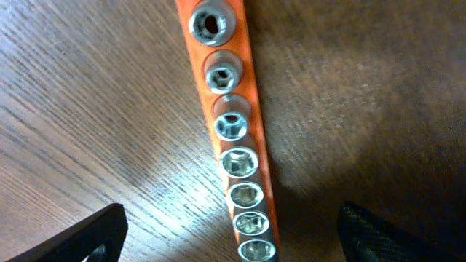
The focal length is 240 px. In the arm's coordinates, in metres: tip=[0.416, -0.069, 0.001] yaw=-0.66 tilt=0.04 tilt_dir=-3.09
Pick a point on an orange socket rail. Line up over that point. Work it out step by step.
Orange socket rail: at (237, 44)
Spot straight below the gripper: (231, 215)
Error right in the picture ≈ 0.002 m
Error up in the picture ≈ 0.065 m
Picture right, in the arm's axes = (cos(yaw), sin(yaw)) = (cos(-0.66), sin(-0.66)) = (0.790, -0.613)
Picture up, in the arm's axes = (-sin(yaw), cos(yaw)) = (0.613, 0.790)
Move = error right · picture right + error up · picture up = 0.002 · (0.790, -0.613) + 0.065 · (0.613, 0.790) = (0.041, 0.050) m
Target = tip + move = (0.416, -0.069) + (0.041, 0.050) = (0.457, -0.019) m
Length of the move = √(0.041² + 0.050²) = 0.065 m
Lined up before the move (within 0.02 m)? 0.065 ≥ 0.02, so no
